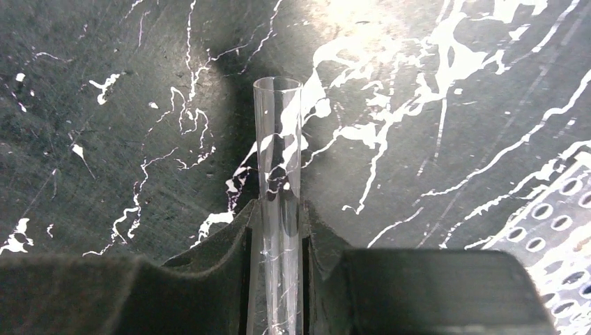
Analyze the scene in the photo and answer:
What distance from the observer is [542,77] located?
138 millimetres

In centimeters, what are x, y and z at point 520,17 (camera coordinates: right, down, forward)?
(9.3, -6.4, 12.4)

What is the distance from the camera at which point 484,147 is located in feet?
0.51

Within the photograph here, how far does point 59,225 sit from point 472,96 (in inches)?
8.49

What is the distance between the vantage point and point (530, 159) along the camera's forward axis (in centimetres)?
16.0

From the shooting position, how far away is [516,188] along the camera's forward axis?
16.9cm

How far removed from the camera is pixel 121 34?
115 millimetres

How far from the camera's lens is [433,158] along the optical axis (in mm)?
155

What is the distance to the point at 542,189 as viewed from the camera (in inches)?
6.71

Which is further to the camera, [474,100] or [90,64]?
[474,100]

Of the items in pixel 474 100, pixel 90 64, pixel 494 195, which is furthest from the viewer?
pixel 494 195

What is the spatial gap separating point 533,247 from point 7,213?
299 millimetres

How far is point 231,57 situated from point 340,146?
0.06 meters

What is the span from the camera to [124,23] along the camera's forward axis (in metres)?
0.11

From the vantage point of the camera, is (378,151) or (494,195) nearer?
(378,151)

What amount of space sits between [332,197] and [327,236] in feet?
0.22

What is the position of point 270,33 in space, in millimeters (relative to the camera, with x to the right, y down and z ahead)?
(-10, -54, 119)
